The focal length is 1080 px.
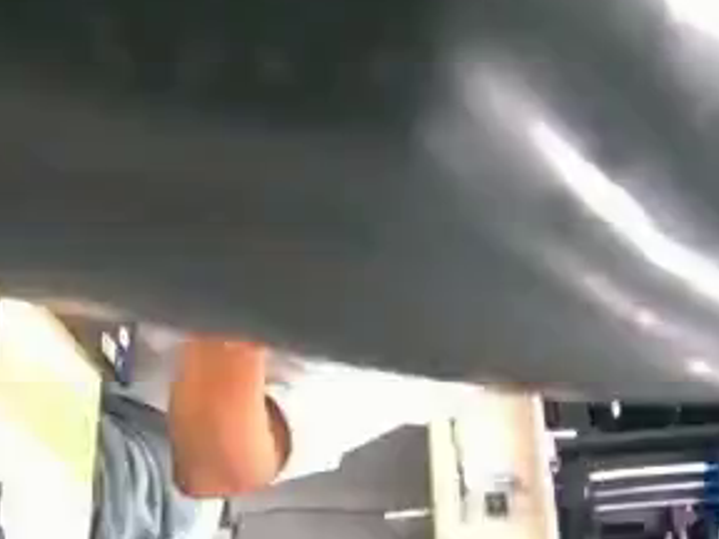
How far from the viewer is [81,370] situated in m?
0.756

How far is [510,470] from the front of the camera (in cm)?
293.1

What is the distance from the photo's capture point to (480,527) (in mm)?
2870

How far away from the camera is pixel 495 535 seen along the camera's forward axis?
2.876 m
